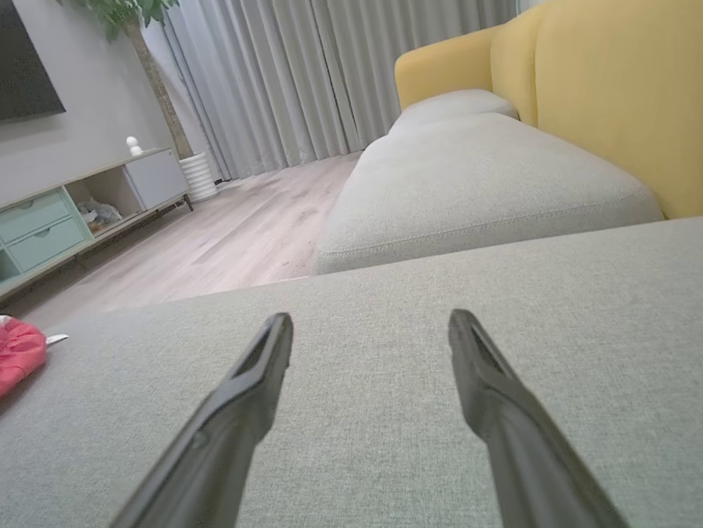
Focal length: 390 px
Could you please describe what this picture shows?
The picture shows a living room seen from just above a grey cushioned surface, with two dark gripper fingers in front, a yellow sofa with grey seats on the right, and a low cabinet, a potted plant and grey curtains beyond.
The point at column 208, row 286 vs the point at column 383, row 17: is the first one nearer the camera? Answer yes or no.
yes
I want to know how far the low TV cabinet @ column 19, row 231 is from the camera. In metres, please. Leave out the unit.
1.89
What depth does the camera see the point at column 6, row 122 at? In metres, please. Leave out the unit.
2.16
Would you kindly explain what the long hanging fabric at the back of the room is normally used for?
Curtains are normally used to cover a window, blocking light and giving privacy.
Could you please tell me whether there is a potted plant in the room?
Yes, there is one.
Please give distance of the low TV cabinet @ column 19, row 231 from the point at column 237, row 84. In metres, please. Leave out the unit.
2.39
